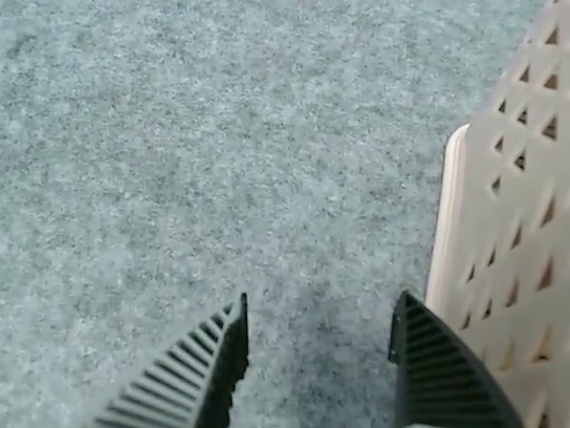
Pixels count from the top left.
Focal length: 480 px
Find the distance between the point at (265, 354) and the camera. approximately 6.6 inches
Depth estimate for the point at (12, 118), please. approximately 7.2 inches
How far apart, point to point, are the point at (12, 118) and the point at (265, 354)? approximately 5.2 inches
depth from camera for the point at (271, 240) approximately 7.0 inches
